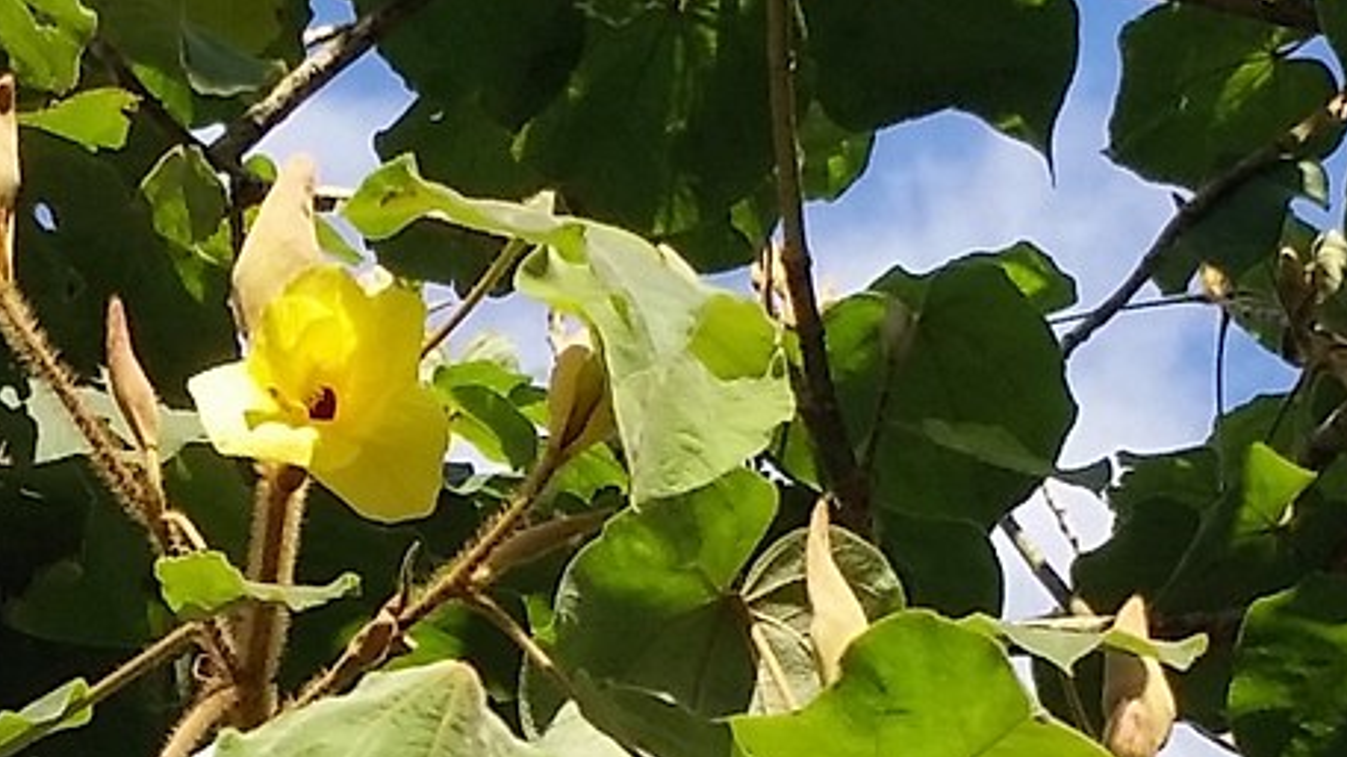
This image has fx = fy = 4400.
The real width of the yellow hibiscus flower is roughly 2 inches.
The camera is separated from the yellow hibiscus flower by 33 inches.
